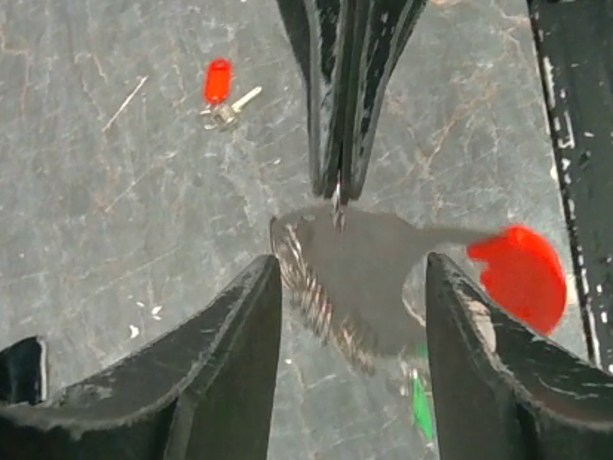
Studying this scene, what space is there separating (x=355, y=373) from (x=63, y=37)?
0.496 meters

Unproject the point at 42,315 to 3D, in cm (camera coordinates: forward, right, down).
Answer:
(58.5, -22.9, 7.3)

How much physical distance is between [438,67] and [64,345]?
39.2 cm

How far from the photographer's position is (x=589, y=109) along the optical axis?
0.462 m

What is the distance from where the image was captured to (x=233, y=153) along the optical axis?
570 millimetres

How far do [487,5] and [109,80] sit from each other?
37.9 cm

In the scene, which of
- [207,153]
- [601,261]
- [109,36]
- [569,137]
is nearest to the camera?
[601,261]

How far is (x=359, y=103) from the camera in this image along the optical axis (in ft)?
0.458

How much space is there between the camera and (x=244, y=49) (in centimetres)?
60.6

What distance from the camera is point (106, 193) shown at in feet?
1.990

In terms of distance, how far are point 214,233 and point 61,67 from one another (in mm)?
289

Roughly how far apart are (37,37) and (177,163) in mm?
273

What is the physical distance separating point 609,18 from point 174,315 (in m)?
0.422

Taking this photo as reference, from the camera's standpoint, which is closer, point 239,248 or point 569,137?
point 569,137

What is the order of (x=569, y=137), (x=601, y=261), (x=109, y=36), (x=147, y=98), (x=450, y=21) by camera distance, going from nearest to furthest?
(x=601, y=261) < (x=569, y=137) < (x=450, y=21) < (x=147, y=98) < (x=109, y=36)

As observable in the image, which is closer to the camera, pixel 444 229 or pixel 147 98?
pixel 444 229

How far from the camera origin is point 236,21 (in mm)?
622

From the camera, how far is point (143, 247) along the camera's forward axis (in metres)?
0.570

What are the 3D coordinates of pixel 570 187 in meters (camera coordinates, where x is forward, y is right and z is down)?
(0.449, 0.191, -0.031)

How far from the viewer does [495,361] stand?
0.086 m

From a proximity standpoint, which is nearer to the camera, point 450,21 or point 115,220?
point 450,21

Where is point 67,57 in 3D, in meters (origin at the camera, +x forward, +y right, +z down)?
(0.692, -0.253, -0.185)

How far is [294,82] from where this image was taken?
1.876 feet
